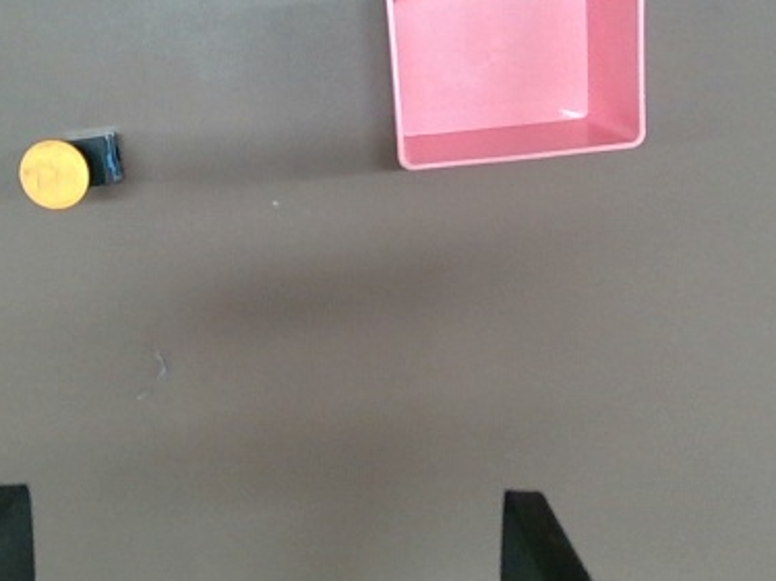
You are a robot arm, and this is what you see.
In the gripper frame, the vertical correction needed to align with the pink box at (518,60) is 12.1 cm up.
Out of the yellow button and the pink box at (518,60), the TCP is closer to the yellow button.
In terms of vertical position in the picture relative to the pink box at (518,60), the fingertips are further down.
